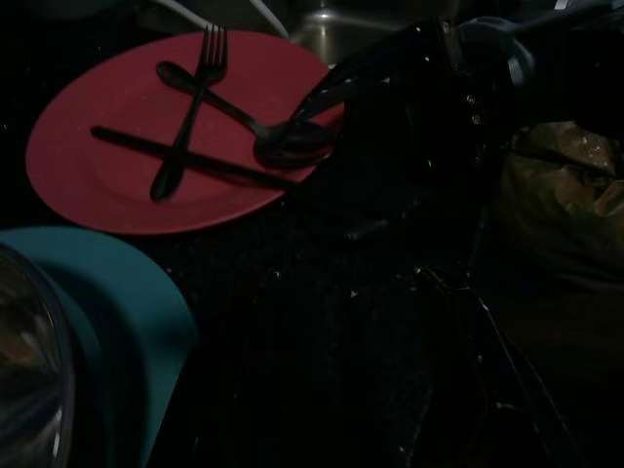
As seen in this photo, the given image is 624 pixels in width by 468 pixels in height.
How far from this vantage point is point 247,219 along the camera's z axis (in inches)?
8.82

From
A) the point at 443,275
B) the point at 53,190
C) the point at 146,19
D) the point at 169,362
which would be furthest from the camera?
the point at 146,19

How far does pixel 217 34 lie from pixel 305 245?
0.725 ft

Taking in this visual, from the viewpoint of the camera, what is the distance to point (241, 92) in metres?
0.301

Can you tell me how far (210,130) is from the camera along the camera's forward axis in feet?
0.910

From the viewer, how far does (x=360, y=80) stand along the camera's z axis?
0.727ft

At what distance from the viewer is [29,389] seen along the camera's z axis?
5.99 inches

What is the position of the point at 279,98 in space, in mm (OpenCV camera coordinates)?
(-27, -97, 288)

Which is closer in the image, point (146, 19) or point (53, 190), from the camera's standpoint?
point (53, 190)

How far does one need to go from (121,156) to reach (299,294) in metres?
0.165

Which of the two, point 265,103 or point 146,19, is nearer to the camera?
point 265,103

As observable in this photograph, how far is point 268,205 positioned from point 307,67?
0.416ft

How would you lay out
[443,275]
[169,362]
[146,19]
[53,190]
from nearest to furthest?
[443,275] < [169,362] < [53,190] < [146,19]

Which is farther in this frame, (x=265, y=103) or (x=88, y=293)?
(x=265, y=103)

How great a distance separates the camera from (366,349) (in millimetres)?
179

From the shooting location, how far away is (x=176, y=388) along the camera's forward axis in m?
0.068

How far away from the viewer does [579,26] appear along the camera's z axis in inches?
6.49

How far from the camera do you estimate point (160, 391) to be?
0.162 m

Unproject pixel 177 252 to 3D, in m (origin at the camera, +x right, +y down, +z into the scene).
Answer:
(-0.075, 0.011, 0.212)

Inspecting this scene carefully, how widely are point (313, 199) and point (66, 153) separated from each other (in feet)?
0.566

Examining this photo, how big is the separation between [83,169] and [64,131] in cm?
4.7

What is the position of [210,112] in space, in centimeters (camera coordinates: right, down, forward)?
(-7.8, -8.7, 29.0)

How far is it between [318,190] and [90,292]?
13.1 cm
